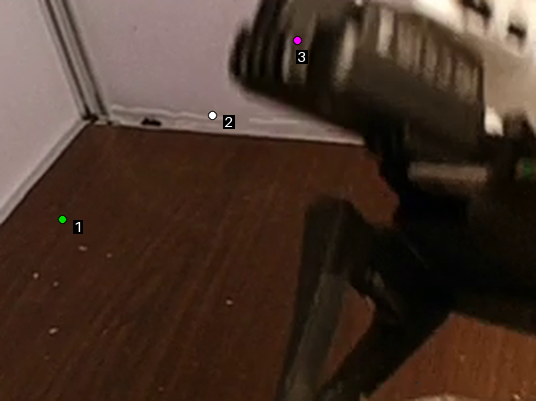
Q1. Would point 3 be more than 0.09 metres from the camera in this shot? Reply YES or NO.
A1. YES.

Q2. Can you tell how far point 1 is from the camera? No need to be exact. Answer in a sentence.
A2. The camera is separated from point 1 by 0.74 metres.

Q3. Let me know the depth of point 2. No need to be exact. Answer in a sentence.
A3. The camera's distance to point 2 comes out to 0.90 metres.

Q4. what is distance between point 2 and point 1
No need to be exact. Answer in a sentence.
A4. In the real scene, point 2 and point 1 are separated by 0.27 metres, point to point.

